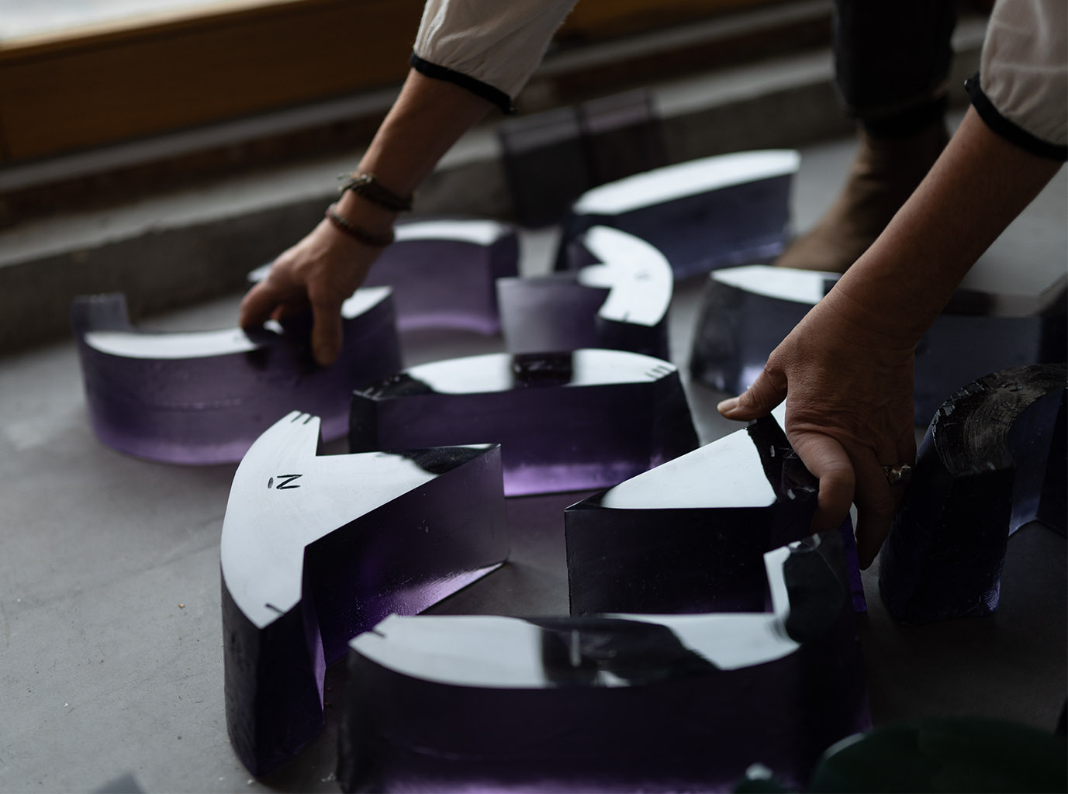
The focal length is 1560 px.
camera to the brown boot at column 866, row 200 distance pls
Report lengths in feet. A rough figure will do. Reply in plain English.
It's about 5 feet away.
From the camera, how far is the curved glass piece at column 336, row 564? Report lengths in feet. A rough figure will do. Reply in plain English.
Close to 4 feet.
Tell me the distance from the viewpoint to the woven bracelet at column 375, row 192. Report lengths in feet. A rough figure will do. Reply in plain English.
It's roughly 5 feet from the lens.
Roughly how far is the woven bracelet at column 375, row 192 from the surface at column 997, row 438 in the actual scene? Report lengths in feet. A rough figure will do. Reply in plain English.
Close to 2 feet.
